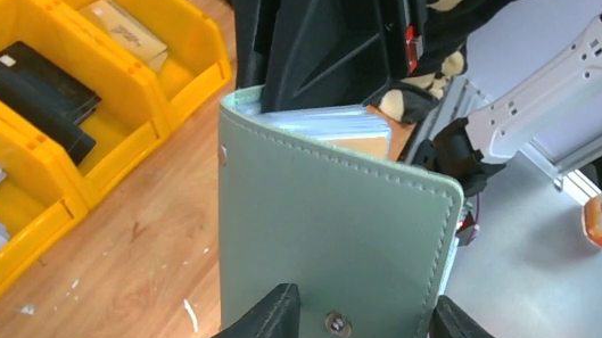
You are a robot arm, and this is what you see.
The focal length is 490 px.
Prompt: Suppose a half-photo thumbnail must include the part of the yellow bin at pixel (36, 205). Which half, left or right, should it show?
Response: left

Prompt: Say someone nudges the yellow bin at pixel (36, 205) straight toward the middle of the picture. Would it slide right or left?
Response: right

